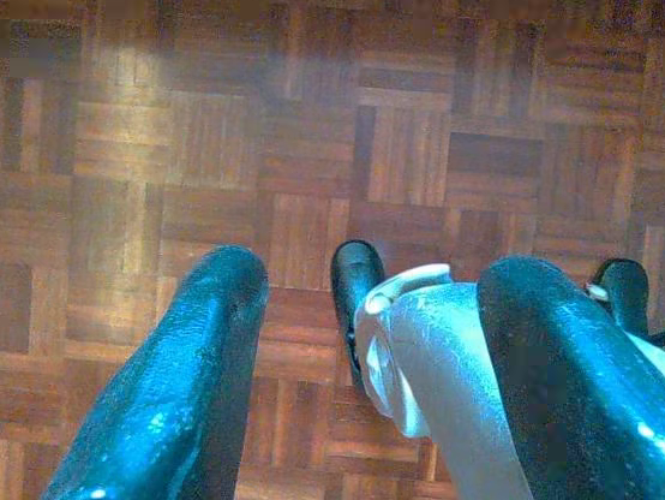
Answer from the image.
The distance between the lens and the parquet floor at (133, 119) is 67 cm.
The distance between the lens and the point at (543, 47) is 64 cm.
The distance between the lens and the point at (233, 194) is 67 cm.
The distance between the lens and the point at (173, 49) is 66 cm.
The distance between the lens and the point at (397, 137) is 65 cm.
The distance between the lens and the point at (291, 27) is 65 cm.
